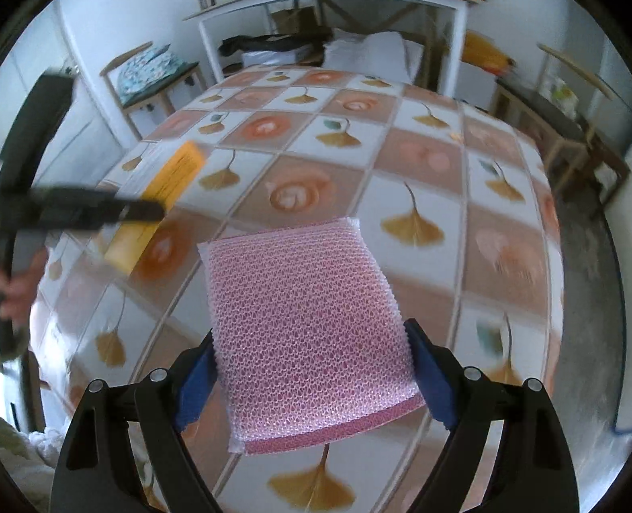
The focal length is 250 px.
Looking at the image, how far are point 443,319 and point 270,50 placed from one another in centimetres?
129.6

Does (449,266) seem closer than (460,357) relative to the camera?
No

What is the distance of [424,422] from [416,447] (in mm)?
17

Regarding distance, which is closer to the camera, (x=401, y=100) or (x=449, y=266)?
(x=449, y=266)

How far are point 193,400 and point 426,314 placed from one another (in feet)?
0.47

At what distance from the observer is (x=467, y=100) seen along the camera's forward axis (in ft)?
3.73

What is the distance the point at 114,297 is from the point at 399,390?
247mm

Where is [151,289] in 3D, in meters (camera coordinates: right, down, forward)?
(-0.142, 0.028, 0.179)

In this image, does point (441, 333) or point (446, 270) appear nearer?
point (441, 333)

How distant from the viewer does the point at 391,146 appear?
0.25 m

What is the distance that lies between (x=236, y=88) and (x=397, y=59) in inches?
43.46

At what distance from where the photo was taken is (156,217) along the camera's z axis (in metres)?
0.16

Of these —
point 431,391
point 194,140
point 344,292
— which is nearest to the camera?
point 431,391

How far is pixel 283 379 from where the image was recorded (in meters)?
0.09

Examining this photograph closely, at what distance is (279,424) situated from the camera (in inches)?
3.08

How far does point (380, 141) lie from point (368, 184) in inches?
3.02

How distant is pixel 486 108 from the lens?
109.4 centimetres

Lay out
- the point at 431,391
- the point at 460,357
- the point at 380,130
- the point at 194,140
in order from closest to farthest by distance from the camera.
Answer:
the point at 431,391 → the point at 460,357 → the point at 380,130 → the point at 194,140

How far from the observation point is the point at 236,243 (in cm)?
11.8

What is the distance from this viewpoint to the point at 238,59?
1.37 m

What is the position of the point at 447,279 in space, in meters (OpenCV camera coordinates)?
(0.096, 0.017, 0.163)

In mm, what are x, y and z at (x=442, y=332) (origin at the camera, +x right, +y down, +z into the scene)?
(84, 50, 144)

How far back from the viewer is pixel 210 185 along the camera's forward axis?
236 millimetres
